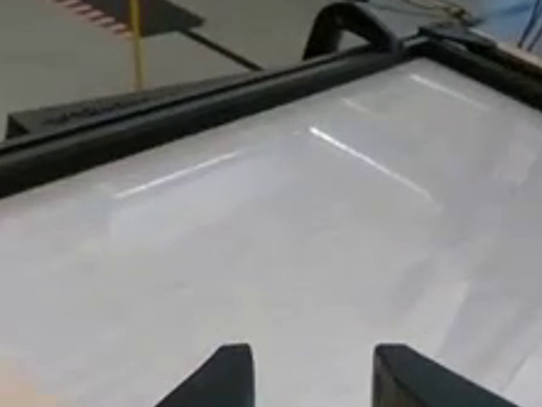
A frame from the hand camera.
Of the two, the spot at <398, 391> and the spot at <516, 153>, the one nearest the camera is the spot at <398, 391>.
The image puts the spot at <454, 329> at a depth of 0.392 m.
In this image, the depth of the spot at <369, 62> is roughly 0.670 m.
